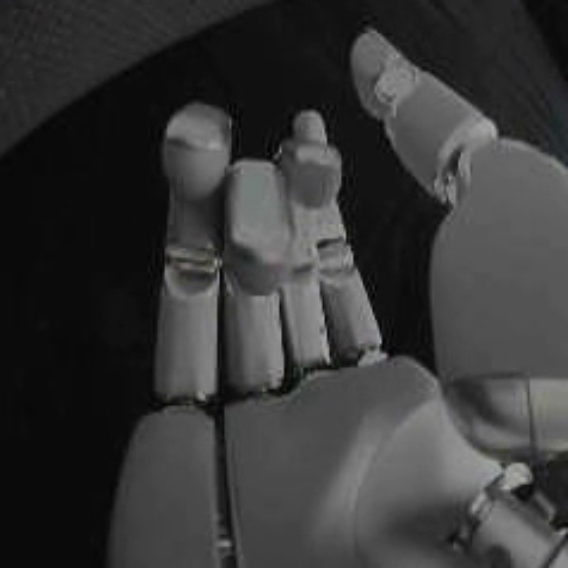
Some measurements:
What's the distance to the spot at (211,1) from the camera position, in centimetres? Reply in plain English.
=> The camera is separated from the spot at (211,1) by 26.2cm.
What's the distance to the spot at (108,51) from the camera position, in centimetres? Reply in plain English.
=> The camera is separated from the spot at (108,51) by 22.1cm.
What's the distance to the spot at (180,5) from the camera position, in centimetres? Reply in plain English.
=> The camera is separated from the spot at (180,5) by 23.8cm.
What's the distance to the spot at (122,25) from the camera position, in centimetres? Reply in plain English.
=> The camera is separated from the spot at (122,25) by 20.9cm.
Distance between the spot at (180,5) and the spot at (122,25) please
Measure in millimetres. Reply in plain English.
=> Between the spot at (180,5) and the spot at (122,25), the distance is 58mm.
